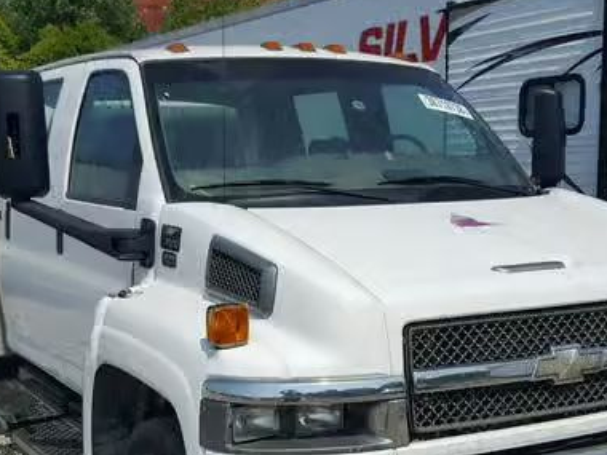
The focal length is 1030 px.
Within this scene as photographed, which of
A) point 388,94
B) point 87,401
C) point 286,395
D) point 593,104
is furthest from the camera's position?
point 593,104

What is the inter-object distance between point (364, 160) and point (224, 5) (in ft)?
113

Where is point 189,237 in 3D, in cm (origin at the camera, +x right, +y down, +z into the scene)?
(-41, 4, 372)

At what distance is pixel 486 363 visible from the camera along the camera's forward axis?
3225mm

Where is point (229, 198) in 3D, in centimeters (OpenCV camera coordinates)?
(-28, -11, 396)

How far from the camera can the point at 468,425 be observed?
3223 mm

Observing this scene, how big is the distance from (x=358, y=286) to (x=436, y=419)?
0.48m

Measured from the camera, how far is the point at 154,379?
3.47 meters

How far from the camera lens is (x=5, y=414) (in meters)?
5.30

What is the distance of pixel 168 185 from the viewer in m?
4.04

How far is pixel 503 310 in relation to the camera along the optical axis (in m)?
3.25

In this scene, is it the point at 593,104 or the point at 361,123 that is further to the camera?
the point at 593,104

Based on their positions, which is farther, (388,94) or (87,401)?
(388,94)

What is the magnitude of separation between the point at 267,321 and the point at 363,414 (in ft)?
1.42

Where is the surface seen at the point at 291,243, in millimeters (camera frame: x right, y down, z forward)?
(-39, 53, 3435)

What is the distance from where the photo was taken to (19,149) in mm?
4217

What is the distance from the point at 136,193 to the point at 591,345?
1.89 meters

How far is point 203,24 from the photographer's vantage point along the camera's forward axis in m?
12.6

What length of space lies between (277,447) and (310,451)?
0.10 meters

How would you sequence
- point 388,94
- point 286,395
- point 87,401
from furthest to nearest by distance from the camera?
point 388,94, point 87,401, point 286,395

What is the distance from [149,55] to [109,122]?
35 centimetres

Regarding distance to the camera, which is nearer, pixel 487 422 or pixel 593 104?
pixel 487 422

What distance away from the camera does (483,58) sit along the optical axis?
26.6 feet
